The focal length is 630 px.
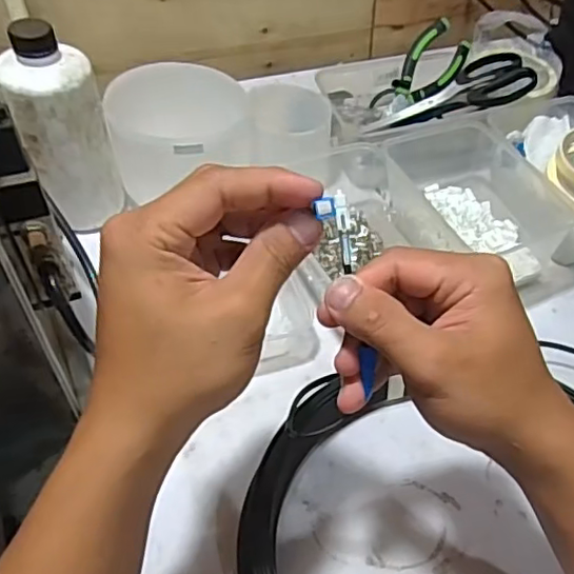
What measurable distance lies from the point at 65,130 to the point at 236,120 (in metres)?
0.14

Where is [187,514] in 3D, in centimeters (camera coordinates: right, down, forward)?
(-6.6, 15.5, 41.6)

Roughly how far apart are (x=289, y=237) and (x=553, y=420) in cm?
14.6

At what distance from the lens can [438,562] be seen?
1.262 feet

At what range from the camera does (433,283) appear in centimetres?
28.5

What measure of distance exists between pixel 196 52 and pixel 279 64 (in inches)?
4.64

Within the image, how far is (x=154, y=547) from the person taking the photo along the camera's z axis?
1.312 feet

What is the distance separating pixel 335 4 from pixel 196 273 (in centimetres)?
76.0

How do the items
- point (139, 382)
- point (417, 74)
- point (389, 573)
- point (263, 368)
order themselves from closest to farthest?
point (139, 382), point (389, 573), point (263, 368), point (417, 74)

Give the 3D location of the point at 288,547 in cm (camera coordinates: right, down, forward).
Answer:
(0.1, 17.2, 39.5)

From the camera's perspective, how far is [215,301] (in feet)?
0.85

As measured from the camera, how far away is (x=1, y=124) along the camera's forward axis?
406 millimetres

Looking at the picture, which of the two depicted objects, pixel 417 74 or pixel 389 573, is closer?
pixel 389 573

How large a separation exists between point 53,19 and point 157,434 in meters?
0.69

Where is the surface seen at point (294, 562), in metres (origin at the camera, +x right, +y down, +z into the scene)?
(0.005, 0.180, 0.387)

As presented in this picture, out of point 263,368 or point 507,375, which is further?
point 263,368

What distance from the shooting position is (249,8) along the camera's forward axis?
0.90 metres

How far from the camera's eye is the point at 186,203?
10.59 inches

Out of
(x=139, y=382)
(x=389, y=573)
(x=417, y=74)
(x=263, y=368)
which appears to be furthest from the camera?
(x=417, y=74)

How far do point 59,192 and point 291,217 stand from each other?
352 millimetres

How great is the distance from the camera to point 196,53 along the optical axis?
913 millimetres

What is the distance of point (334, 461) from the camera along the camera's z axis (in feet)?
1.45

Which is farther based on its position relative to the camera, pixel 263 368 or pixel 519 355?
pixel 263 368
